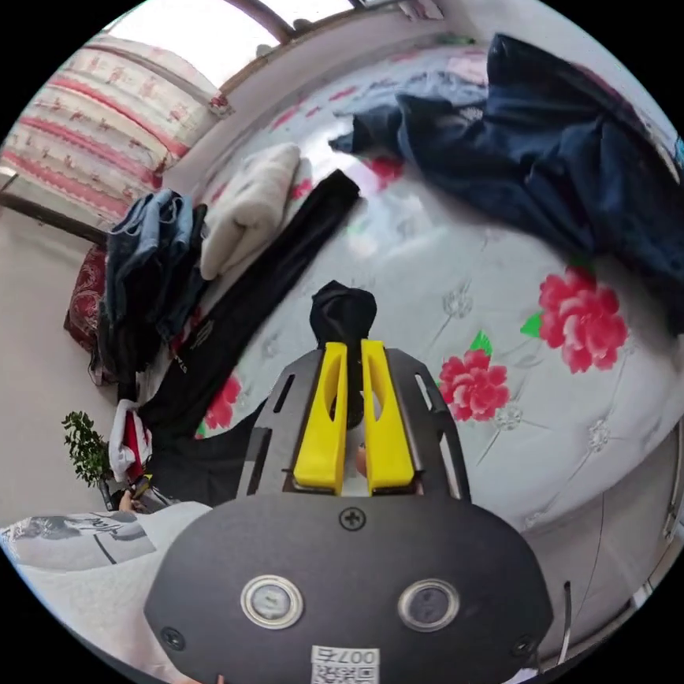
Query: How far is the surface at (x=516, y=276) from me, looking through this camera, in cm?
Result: 21.7 centimetres
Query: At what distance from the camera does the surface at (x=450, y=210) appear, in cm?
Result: 27.8 centimetres
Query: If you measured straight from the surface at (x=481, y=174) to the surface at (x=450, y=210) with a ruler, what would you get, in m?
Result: 0.076 metres
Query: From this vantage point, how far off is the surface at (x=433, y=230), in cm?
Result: 28.5 centimetres
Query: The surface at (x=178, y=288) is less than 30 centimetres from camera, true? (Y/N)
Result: N
